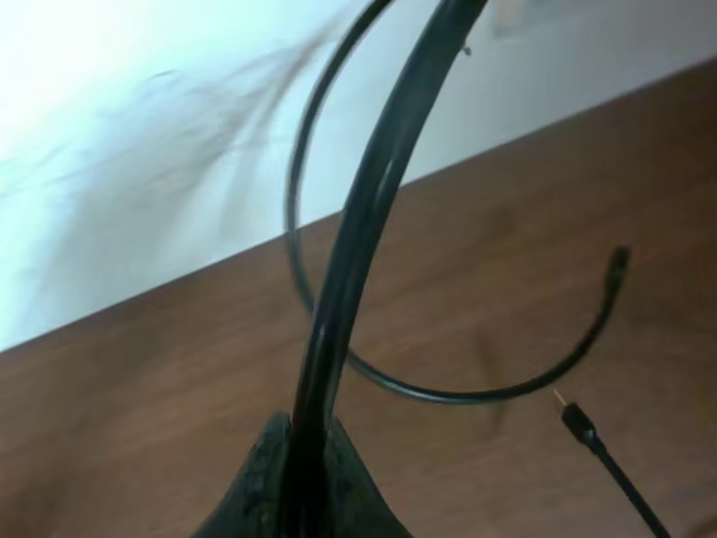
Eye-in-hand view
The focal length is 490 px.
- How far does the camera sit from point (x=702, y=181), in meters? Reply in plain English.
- From where the picture was taken, point (x=702, y=181) is about 0.405 meters away.
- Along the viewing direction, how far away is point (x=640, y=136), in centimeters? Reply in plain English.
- Point (x=640, y=136) has a depth from the camera of 43.1 centimeters.
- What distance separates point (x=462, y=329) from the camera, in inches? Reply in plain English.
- The distance between the lens and point (x=462, y=329) is 15.6 inches.
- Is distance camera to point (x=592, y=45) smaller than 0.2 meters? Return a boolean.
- false
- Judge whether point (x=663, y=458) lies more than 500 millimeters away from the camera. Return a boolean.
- false
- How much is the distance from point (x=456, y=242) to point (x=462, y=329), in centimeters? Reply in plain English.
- Point (x=462, y=329) lies at a distance from point (x=456, y=242) of about 7.7 centimeters.
